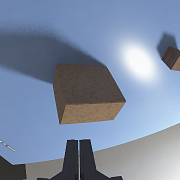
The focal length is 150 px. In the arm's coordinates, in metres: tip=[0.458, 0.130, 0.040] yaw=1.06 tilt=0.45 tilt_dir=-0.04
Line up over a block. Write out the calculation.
Block: at (174, 59)
Spot straight below the gripper: (70, 115)
Error right in the picture ≈ 0.158 m
Error up in the picture ≈ 0.016 m
Picture right, in the arm's axes = (cos(yaw), sin(yaw)) = (cos(1.06), sin(1.06)) = (0.489, 0.872)
Picture up, in the arm's axes = (-sin(yaw), cos(yaw)) = (-0.872, 0.489)
Move = error right × picture right + error up × picture up = 0.158 × (0.489, 0.872) + 0.016 × (-0.872, 0.489) = (0.063, 0.146) m
Target = tip + move = (0.458, 0.130) + (0.063, 0.146) = (0.521, 0.276) m
Distance to move = √(0.063² + 0.146²) = 0.159 m
Lined up before the move (within 0.02 m)? 0.159 ≥ 0.02, so no
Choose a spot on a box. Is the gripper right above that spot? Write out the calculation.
Box: at (86, 94)
Spot straight below the gripper: (70, 115)
Error right in the picture ≈ 0.018 m
Error up in the picture ≈ 0.012 m
Picture right, in the arm's axes = (cos(yaw), sin(yaw)) = (cos(1.06), sin(1.06)) = (0.489, 0.872)
Picture up, in the arm's axes = (-sin(yaw), cos(yaw)) = (-0.872, 0.489)
Move = error right × picture right + error up × picture up = 0.018 × (0.489, 0.872) + 0.012 × (-0.872, 0.489) = (-0.002, 0.022) m
Target = tip + move = (0.458, 0.130) + (-0.002, 0.022) = (0.456, 0.152) m
Distance to move = √((-0.002)² + 0.022²) = 0.022 m
Lined up (within 0.02 m)? 0.022 ≥ 0.02, so no
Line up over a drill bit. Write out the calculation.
Drill bit: at (6, 145)
Spot straight below the gripper: (70, 115)
Error right in the picture ≈ -0.139 m
Error up in the picture ≈ -0.165 m
Picture right, in the arm's axes = (cos(yaw), sin(yaw)) = (cos(1.06), sin(1.06)) = (0.489, 0.872)
Picture up, in the arm's axes = (-sin(yaw), cos(yaw)) = (-0.872, 0.489)
Move = error right × picture right + error up × picture up = -0.139 × (0.489, 0.872) + (-0.165) × (-0.872, 0.489) = (0.076, -0.202) m
Target = tip + move = (0.458, 0.130) + (0.076, -0.202) = (0.534, -0.072) m
Distance to move = √(0.076² + (-0.202)²) = 0.216 m
Lined up before the move (within 0.02 m)? 0.216 ≥ 0.02, so no
